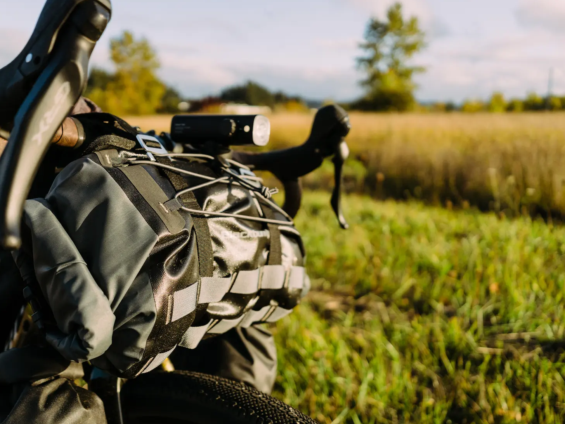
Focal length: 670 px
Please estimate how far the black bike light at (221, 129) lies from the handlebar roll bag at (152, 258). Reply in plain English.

approx 207 mm

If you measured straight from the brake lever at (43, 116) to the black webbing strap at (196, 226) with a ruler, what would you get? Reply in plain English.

It's about 182 mm.

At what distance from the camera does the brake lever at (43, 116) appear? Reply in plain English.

About 499 mm.

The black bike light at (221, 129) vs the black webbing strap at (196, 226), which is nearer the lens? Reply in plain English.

The black webbing strap is closest.

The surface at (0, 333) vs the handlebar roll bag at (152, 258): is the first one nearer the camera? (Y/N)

N

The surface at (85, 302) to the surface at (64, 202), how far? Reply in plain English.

Roughly 93 mm.

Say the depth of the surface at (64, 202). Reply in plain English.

Approximately 577 mm.

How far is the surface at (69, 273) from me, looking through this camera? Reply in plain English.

Maybe 550 mm.

